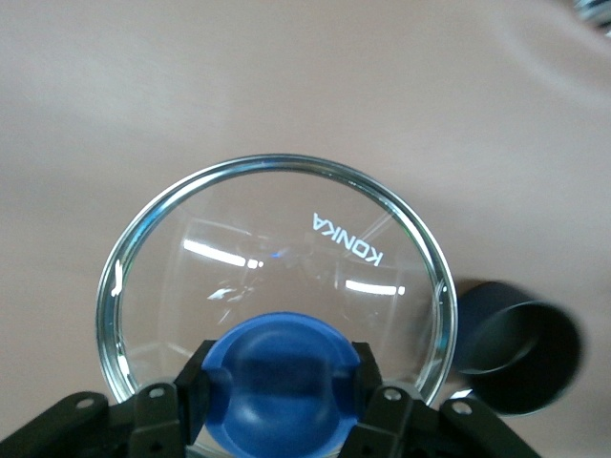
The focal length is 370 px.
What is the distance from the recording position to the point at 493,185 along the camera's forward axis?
50.5 centimetres

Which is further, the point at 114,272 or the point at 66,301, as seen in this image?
the point at 66,301

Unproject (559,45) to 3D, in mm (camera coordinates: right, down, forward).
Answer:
(323, -241, 471)

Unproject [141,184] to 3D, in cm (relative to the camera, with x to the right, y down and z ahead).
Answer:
(-20.7, -6.0, 45.9)

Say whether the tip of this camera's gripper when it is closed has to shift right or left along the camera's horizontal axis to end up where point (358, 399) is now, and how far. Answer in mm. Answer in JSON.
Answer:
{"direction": "right", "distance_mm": 28}

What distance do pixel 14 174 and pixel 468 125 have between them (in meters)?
0.569

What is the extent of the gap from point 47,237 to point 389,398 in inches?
19.65

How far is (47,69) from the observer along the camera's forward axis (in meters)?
0.419

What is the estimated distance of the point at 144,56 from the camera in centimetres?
42.6

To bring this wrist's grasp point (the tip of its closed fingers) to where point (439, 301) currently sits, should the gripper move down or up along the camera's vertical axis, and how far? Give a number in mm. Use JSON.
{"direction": "up", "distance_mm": 28}

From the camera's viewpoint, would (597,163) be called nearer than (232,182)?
No

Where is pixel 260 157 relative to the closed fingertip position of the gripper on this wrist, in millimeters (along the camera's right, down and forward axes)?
(-11, -96, 3)

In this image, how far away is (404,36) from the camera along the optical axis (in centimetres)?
45.0

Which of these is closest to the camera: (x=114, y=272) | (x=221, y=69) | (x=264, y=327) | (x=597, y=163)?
(x=264, y=327)

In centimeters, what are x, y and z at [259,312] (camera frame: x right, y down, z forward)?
(-6.5, 10.5, 48.8)

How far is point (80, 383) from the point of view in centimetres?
51.2

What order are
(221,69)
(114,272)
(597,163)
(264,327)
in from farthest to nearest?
1. (597,163)
2. (221,69)
3. (114,272)
4. (264,327)

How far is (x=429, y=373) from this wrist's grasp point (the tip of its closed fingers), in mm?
76

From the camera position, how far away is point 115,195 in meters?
0.458

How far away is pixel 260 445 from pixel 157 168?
0.399 metres

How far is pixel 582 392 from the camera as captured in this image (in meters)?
0.604

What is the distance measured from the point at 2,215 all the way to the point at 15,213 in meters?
0.016

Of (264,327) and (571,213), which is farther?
(571,213)

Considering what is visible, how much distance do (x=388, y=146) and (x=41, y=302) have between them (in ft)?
1.630

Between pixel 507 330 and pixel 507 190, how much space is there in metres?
0.202

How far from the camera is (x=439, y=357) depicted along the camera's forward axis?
18.7 cm

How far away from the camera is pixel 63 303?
19.04 inches
